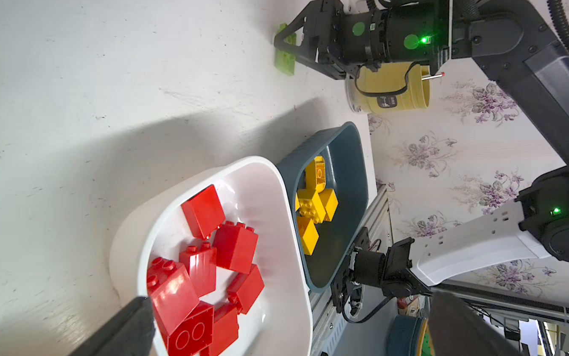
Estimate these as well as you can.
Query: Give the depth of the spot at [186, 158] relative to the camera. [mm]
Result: About 282mm
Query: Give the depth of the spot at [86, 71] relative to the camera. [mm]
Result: About 209mm
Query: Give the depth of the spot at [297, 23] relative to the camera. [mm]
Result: About 366mm
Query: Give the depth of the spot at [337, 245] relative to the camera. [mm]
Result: About 453mm
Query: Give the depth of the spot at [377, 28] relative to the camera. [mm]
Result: About 312mm
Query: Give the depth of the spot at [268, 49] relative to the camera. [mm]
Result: About 385mm
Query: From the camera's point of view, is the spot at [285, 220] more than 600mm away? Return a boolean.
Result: False
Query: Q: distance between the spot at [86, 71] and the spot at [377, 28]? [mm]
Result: About 287mm
